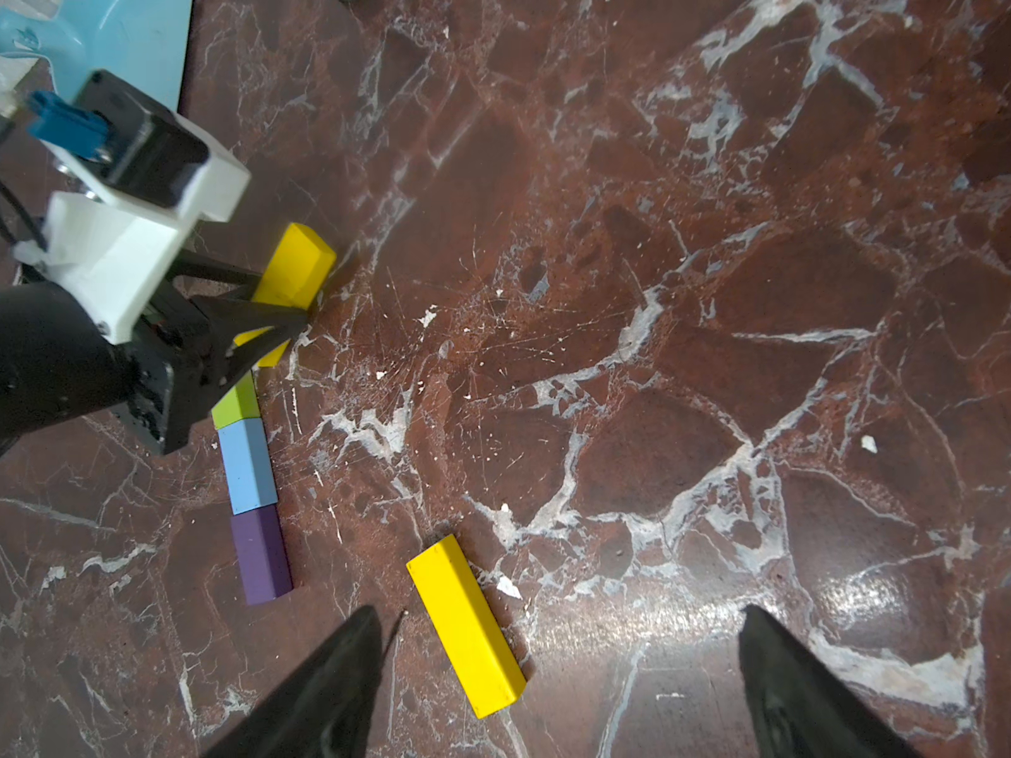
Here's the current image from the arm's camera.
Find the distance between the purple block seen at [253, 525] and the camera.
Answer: 303 mm
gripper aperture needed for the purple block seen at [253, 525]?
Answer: 33 mm
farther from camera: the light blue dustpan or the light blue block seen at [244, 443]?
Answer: the light blue dustpan
